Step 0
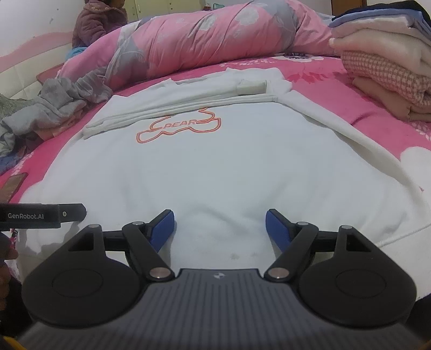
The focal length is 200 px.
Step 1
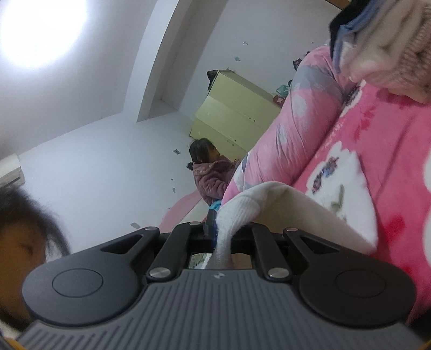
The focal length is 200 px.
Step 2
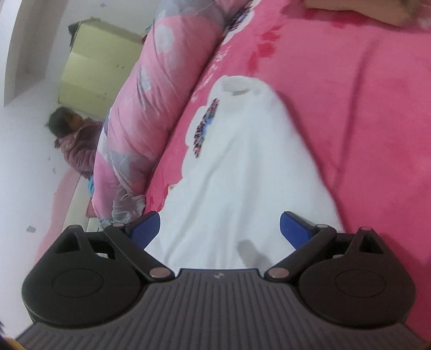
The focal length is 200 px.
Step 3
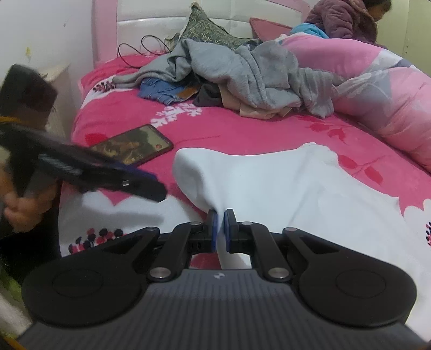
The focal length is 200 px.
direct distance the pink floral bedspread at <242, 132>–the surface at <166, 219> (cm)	22.7
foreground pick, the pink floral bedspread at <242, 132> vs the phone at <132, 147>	phone
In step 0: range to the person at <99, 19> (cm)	69.2
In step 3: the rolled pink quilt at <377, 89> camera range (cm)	37.0
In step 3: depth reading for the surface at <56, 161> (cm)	10.1
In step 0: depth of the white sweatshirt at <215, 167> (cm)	21.0
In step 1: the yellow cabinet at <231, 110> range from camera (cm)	253.2
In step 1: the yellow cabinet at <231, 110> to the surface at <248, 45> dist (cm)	101.5
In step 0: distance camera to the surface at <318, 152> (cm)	20.2
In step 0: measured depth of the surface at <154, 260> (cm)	6.3
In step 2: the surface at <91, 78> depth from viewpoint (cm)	180.4
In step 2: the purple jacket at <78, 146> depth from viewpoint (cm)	91.1
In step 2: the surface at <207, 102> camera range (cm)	49.8
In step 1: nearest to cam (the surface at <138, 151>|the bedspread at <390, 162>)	bedspread at <390, 162>
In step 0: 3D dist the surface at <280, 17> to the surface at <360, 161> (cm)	72.9
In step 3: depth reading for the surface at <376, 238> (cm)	19.0
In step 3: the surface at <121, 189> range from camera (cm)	14.3
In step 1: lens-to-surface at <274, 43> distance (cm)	225.9
